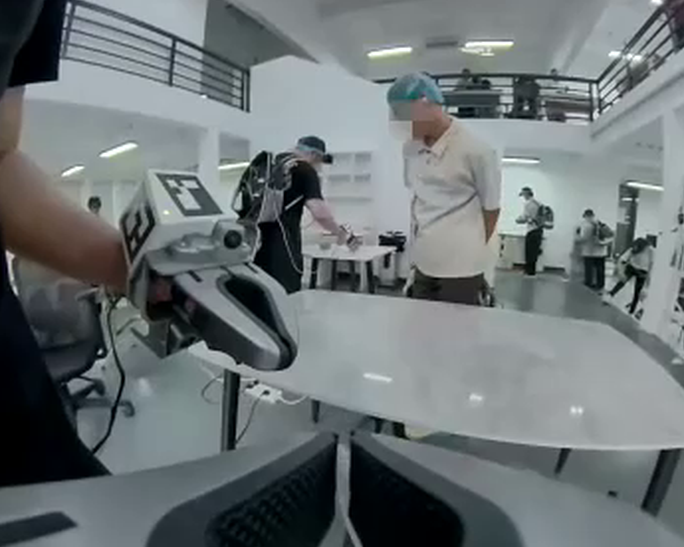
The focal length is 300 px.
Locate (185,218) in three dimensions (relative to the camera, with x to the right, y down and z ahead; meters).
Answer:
(-0.127, -0.045, 0.226)

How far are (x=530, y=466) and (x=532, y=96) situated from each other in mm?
5749

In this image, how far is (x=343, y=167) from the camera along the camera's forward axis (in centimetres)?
409.5

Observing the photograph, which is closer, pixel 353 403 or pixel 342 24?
pixel 353 403

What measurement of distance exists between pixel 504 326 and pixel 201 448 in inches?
56.29

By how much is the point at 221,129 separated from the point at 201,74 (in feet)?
2.982

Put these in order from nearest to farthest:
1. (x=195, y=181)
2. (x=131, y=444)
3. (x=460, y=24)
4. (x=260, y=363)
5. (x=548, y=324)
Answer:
(x=260, y=363) → (x=195, y=181) → (x=548, y=324) → (x=131, y=444) → (x=460, y=24)

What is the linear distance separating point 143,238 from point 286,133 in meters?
4.695

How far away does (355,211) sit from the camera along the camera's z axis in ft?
13.756

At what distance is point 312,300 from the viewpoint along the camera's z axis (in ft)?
3.599

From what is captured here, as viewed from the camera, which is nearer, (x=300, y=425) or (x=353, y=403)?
(x=353, y=403)

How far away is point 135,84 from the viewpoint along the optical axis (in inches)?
112.39

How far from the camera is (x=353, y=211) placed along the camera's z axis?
13.775 ft

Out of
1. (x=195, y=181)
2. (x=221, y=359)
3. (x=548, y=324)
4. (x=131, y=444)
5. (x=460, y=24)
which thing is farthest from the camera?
(x=460, y=24)

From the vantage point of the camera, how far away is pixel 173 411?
147.9 centimetres

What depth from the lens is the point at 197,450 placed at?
4.023 feet

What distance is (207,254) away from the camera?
0.244 m

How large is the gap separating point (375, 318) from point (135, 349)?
7.300ft

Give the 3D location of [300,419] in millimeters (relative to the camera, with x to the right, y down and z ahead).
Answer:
(-224, 773, 1478)

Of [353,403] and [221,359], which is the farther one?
[221,359]

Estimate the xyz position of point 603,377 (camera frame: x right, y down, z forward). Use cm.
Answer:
(56.8, 22.0, 50.1)

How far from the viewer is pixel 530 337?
0.728m

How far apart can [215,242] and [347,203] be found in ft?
13.354
